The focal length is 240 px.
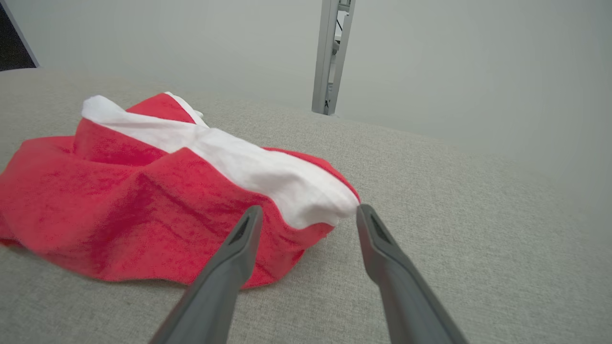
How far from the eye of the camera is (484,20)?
0.448m

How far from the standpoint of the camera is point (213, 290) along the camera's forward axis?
2.62 inches

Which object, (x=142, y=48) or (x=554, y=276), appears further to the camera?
(x=142, y=48)

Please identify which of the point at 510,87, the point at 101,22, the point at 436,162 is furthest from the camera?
the point at 101,22

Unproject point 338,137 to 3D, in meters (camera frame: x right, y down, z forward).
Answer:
(0.042, -0.069, 0.307)

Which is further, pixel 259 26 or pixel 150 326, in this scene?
pixel 259 26

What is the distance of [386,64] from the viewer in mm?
547

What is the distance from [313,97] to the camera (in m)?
0.637

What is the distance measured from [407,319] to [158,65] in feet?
2.772

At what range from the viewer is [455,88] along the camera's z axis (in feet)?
1.755

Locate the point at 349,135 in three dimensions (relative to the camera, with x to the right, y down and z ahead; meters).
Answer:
(0.060, -0.075, 0.320)

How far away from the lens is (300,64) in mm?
589

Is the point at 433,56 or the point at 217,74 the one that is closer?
the point at 433,56

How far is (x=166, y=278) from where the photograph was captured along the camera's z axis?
143 mm

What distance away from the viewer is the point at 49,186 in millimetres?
151

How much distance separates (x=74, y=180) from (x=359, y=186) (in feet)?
0.733

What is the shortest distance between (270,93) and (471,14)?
0.481m

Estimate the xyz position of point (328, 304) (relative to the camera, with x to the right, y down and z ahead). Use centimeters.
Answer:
(1.4, 7.2, 14.8)

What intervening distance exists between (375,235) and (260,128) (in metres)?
0.244

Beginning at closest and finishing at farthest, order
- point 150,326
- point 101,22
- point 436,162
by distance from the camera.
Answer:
point 150,326 < point 436,162 < point 101,22

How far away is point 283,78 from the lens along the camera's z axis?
24.32 inches

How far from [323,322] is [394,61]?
0.581m

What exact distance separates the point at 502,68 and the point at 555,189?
34.0 centimetres
